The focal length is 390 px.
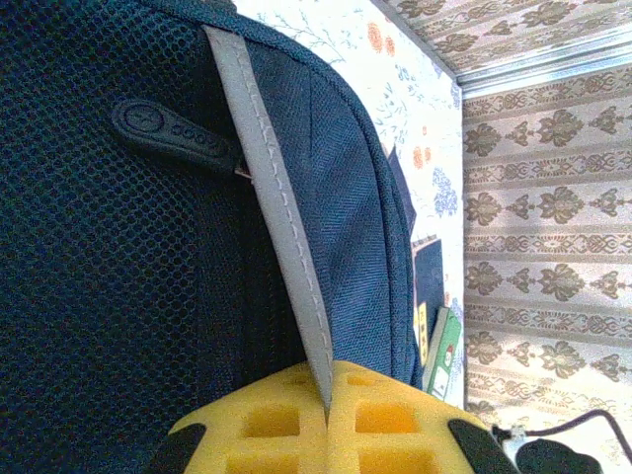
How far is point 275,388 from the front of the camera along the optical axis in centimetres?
7.6

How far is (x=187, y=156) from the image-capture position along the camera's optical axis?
0.339ft

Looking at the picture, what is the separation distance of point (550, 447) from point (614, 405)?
0.39 metres

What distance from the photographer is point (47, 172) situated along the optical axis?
3.75 inches

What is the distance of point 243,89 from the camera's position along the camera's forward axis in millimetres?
97

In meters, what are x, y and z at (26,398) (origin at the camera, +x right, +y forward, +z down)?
(-0.066, 0.085, 0.036)

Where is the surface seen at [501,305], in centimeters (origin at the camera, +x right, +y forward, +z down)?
(36.0, 75.7, 13.5)

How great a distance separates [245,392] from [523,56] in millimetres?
824

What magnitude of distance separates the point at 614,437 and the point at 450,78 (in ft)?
2.27

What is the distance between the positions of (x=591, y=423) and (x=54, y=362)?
842mm

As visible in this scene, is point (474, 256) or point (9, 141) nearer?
point (9, 141)

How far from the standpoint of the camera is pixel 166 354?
10.3 cm

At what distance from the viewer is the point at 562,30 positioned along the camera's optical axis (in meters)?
0.61

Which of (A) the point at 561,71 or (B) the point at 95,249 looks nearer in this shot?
(B) the point at 95,249

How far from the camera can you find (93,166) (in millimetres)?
100

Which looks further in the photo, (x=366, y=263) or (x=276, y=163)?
(x=366, y=263)

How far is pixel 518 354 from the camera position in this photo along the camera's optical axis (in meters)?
0.74

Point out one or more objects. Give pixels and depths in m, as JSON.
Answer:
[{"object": "grey strip", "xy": [276, 197], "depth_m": 0.087}]
